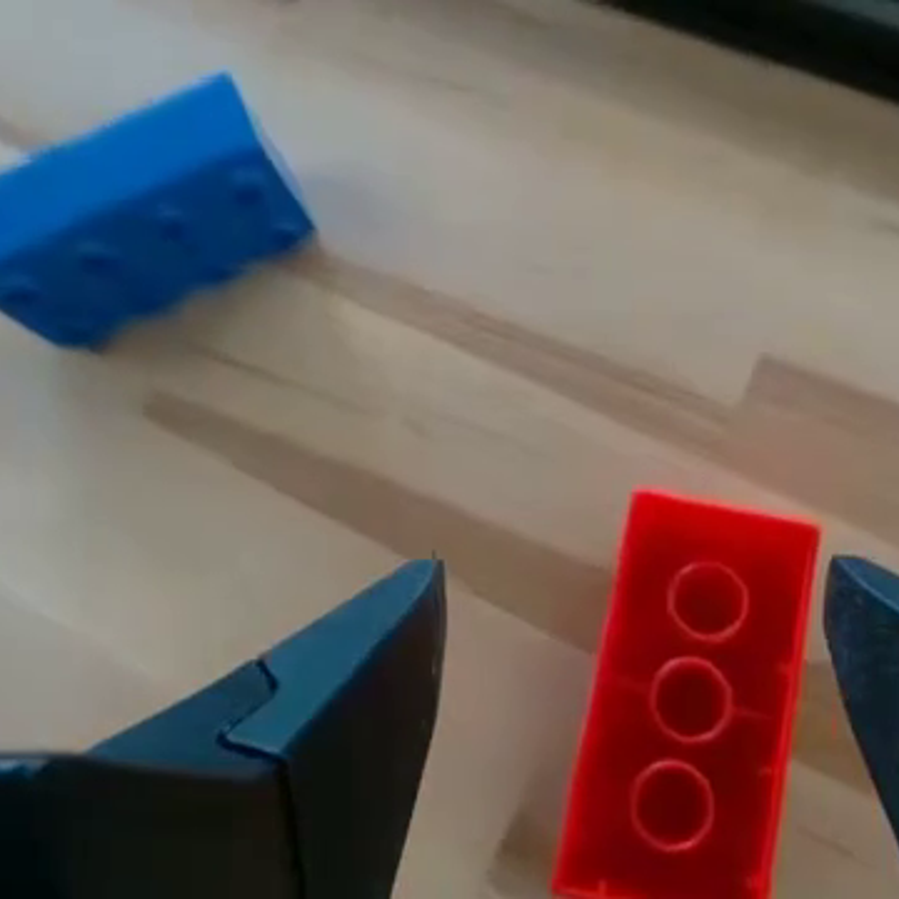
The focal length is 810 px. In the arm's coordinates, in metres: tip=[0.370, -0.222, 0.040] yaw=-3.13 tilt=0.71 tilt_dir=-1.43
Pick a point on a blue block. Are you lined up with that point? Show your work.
Blue block: pixel (133, 216)
Going straight down, the gripper lands at: (651, 615)
Offset right in the picture ≈ -0.099 m
Offset up in the picture ≈ 0.078 m
Picture right, in the arm's axes = (cos(yaw), sin(yaw)) = (cos(-3.13), sin(-3.13)) = (-1.000, -0.012)
Picture up, in the arm's axes = (-sin(yaw), cos(yaw)) = (0.012, -1.000)
Move = offset right * picture right + offset up * picture up = -0.099 * (-1.000, -0.012) + 0.078 * (0.012, -1.000) = (0.100, -0.077) m
Target = tip + move = (0.370, -0.222) + (0.100, -0.077) = (0.470, -0.299) m
Distance to move = sqrt(0.100^2 + (-0.077)^2) = 0.126 m
Lined up (within 0.02 m)? 0.126 >= 0.02, so no
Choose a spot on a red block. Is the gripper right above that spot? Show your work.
Red block: pixel (670, 825)
Going straight down, the gripper lands at: (651, 615)
Offset right in the picture ≈ 0.002 m
Offset up in the picture ≈ -0.032 m
Picture right, in the arm's axes = (cos(yaw), sin(yaw)) = (cos(-3.13), sin(-3.13)) = (-1.000, -0.012)
Picture up, in the arm's axes = (-sin(yaw), cos(yaw)) = (0.012, -1.000)
Move = offset right * picture right + offset up * picture up = 0.002 * (-1.000, -0.012) + (-0.032) * (0.012, -1.000) = (-0.002, 0.032) m
Target = tip + move = (0.370, -0.222) + (-0.002, 0.032) = (0.368, -0.190) m
Distance to move = sqrt((-0.002)^2 + 0.032^2) = 0.032 m
Lined up (within 0.02 m)? 0.032 >= 0.02, so no
